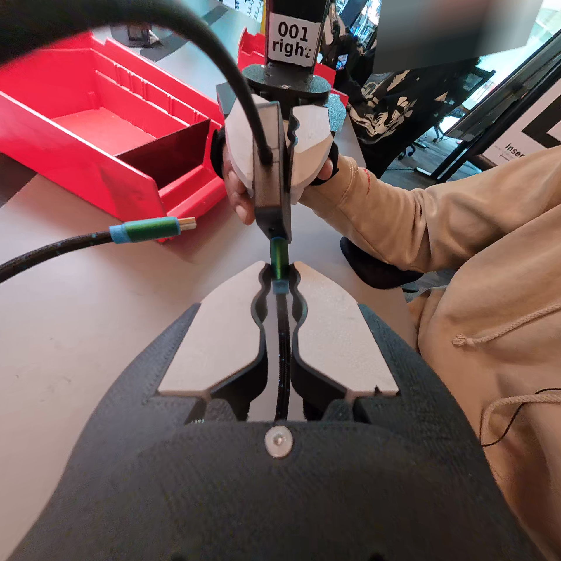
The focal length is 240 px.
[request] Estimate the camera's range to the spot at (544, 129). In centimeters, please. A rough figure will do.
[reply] 49 centimeters
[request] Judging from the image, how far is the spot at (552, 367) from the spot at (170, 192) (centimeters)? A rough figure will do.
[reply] 52 centimeters
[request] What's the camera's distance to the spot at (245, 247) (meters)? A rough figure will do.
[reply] 0.35 meters
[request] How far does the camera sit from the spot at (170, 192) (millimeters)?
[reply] 355 millimeters
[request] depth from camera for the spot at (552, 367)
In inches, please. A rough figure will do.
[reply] 10 inches
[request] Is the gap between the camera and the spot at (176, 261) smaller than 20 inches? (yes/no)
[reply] yes
